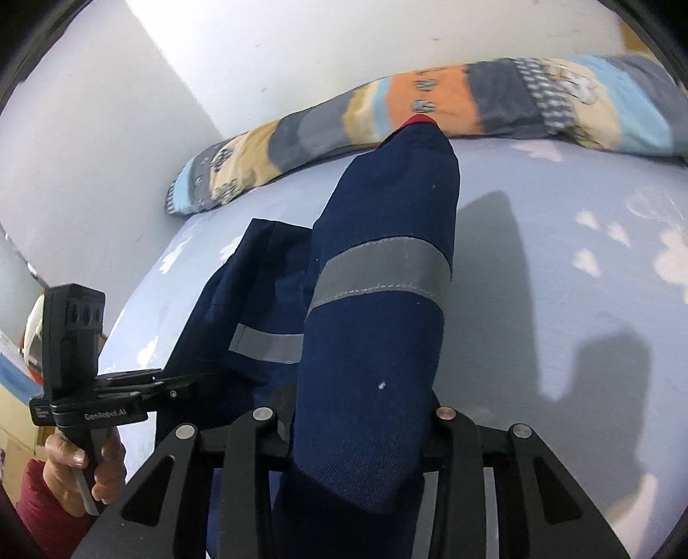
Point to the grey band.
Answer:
(378,275)

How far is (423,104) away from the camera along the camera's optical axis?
0.37 metres

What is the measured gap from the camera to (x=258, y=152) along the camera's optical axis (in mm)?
578

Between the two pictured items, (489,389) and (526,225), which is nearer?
(489,389)

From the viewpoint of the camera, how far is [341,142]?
486 millimetres

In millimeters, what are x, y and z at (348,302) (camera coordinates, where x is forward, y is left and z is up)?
(91, 0, -3)

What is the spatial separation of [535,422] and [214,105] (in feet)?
4.87

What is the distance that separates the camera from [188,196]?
74.5cm

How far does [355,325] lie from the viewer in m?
0.09

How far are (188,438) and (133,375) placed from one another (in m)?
0.19

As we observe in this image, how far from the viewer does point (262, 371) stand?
18.7 cm

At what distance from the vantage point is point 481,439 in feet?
0.23

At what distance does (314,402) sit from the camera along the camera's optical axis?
7.6 centimetres

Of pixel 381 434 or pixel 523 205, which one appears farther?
pixel 523 205

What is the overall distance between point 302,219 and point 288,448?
15.77 inches

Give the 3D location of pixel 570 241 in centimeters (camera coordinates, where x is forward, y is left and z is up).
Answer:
(19.1, -21.8, 5.3)

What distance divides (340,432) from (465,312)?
170 millimetres

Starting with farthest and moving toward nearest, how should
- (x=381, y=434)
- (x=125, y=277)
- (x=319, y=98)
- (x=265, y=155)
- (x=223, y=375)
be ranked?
1. (x=319, y=98)
2. (x=125, y=277)
3. (x=265, y=155)
4. (x=223, y=375)
5. (x=381, y=434)
